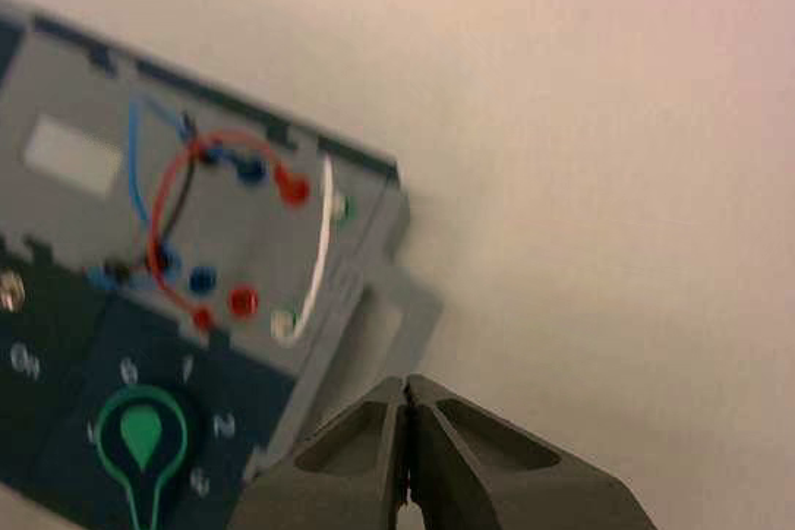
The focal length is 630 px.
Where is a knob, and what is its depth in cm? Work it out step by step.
Location: (139, 428)
Edges: (95, 444), (173, 474)
Apparent size = sqrt((173 - 95)^2 + (474 - 444)^2) = 84 px
Real size ≈ 3.7 cm
Depth = focal length * real size / apparent size = 630 * 3.7 / 84 = 27.8 cm
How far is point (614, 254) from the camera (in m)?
0.35
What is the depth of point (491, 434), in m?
0.10
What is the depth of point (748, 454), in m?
0.34
